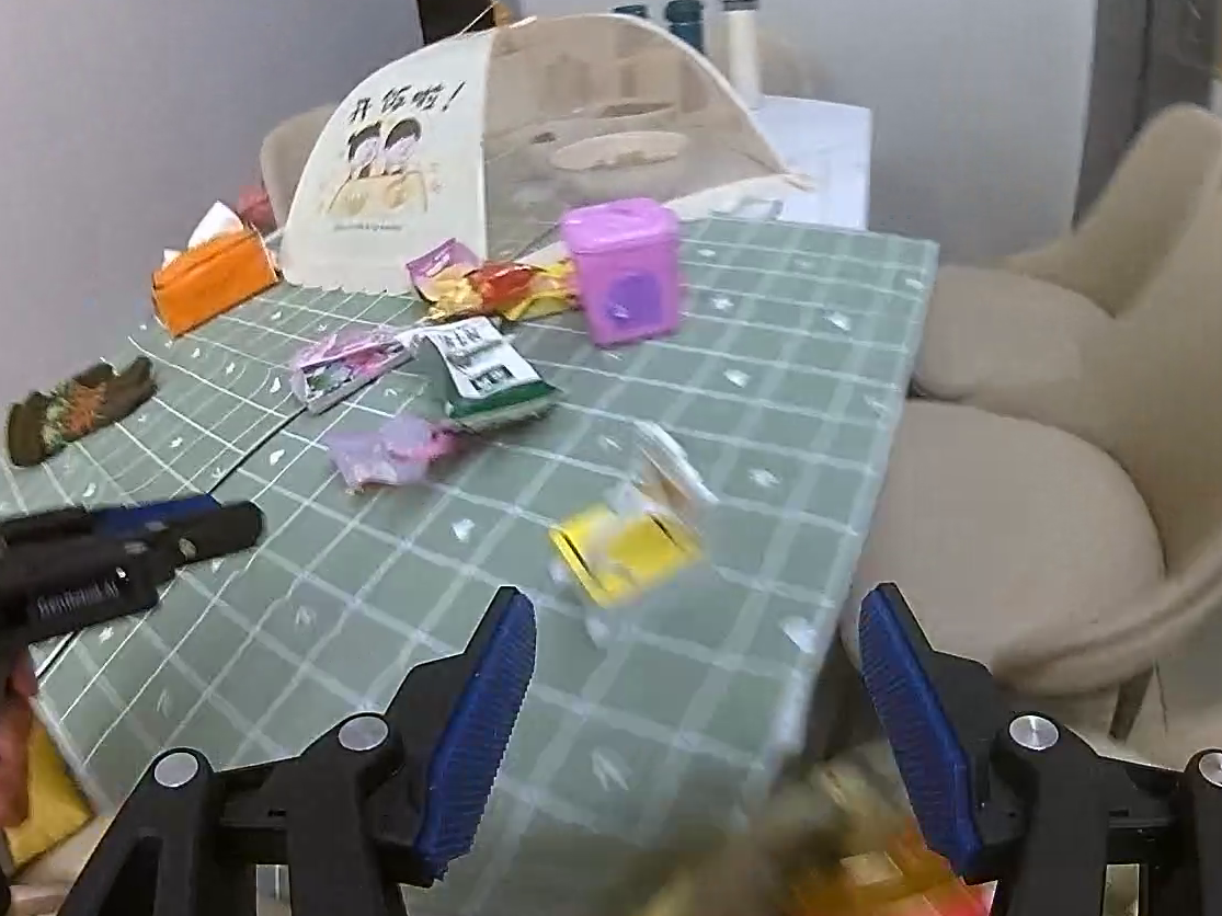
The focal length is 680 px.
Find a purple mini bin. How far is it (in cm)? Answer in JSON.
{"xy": [625, 245], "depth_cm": 46.4}
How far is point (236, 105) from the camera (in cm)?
210.5
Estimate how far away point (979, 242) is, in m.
2.07
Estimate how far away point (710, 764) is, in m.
0.26
